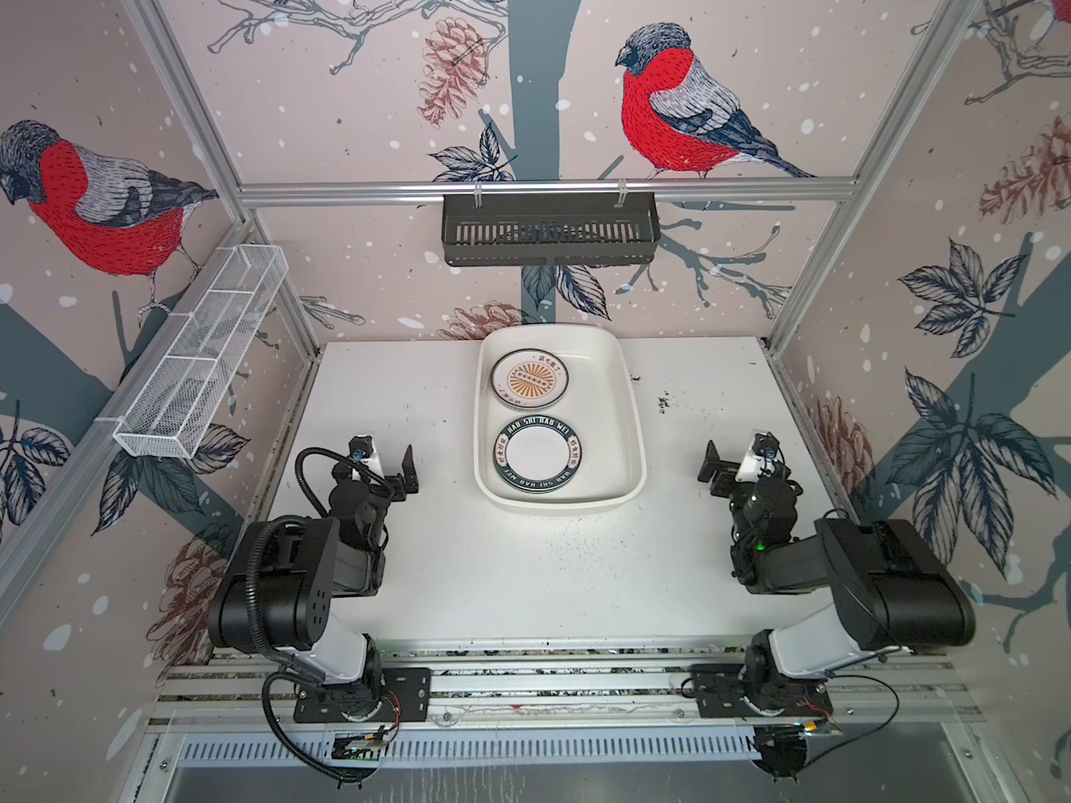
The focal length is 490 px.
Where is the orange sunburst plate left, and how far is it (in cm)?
(524, 380), 113.3 cm
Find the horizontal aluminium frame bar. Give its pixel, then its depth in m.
(544, 191), 0.927 m
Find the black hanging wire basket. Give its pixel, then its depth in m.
(477, 229), 0.956 m
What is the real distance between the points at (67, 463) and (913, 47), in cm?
136.2
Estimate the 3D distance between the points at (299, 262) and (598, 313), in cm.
70.9
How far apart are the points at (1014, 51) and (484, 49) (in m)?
0.739
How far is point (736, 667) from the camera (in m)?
0.763
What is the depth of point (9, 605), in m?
0.506
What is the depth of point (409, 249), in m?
1.071
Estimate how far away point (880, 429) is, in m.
0.945
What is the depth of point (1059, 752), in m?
0.621
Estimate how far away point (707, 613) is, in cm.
83.8
